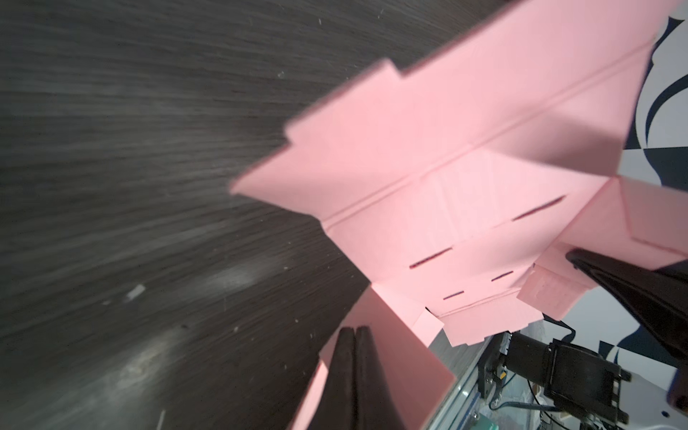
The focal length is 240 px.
The range offset of the point at [239, 364] beyond the point at [125, 415] is 3 cm.
The camera sees the point at [83, 362] at a depth of 9 cm.
Straight-line distance, the point at [225, 410] to the point at [125, 131]: 13 cm.
A string stretched from the point at [83, 362] to the point at [239, 364] would measure 6 cm.
